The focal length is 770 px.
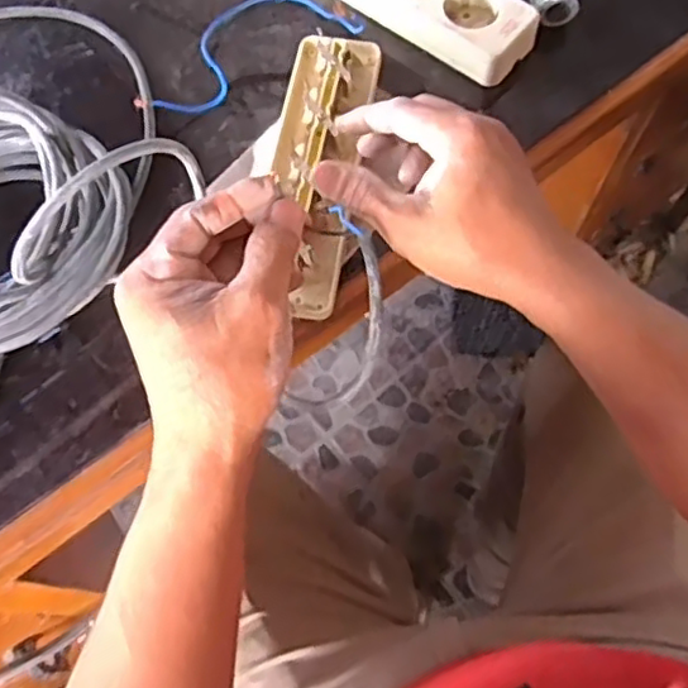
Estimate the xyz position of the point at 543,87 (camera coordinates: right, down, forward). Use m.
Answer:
(0.137, -0.178, 0.505)

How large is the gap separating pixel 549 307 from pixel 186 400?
0.181 meters

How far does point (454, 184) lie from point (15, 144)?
28.6cm

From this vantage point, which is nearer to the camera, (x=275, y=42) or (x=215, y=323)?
(x=215, y=323)

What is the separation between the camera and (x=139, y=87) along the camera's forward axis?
1.661 ft

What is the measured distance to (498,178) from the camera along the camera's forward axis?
0.380m

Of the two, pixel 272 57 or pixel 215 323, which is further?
pixel 272 57

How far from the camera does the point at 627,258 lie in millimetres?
1282

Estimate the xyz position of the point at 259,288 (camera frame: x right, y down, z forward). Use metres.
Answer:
(-0.037, -0.026, 0.340)

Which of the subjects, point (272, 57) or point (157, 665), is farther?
point (272, 57)

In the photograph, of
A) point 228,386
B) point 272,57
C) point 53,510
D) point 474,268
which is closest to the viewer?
point 228,386

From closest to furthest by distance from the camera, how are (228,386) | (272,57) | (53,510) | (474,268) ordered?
(228,386) < (474,268) < (53,510) < (272,57)

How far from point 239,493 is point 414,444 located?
2.803 ft

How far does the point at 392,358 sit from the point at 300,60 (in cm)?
79.0

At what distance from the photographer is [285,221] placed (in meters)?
0.367

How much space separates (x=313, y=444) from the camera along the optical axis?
3.927 ft

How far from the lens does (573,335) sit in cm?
39.0

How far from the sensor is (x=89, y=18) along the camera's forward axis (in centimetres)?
52.8

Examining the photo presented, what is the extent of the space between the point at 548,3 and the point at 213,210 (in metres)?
0.299

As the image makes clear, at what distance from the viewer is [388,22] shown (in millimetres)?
511

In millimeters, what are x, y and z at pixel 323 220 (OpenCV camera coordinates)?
(-12, -76, 455)

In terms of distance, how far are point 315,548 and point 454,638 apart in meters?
0.155

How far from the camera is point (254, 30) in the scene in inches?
20.50
